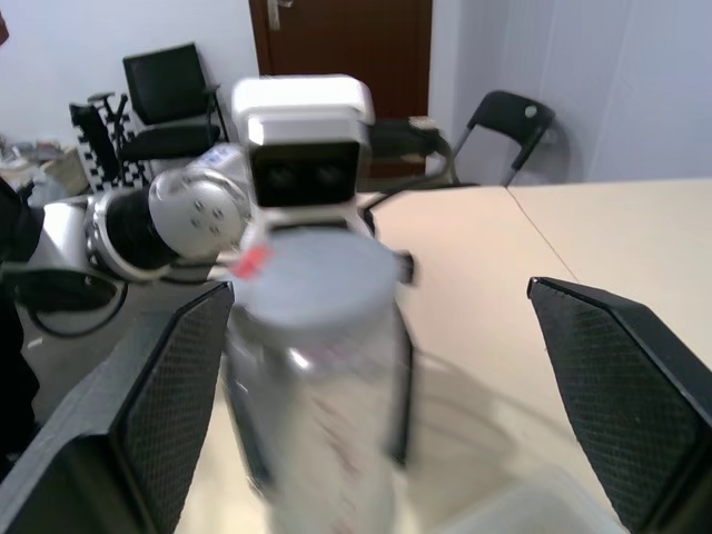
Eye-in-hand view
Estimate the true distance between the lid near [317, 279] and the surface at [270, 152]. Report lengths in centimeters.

5.8 cm.

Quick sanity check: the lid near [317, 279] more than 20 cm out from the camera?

No.

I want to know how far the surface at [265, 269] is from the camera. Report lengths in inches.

4.7 in.

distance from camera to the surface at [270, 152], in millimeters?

150 mm.

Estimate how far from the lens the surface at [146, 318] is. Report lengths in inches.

2.9 in.

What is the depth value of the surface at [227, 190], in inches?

10.3 in.

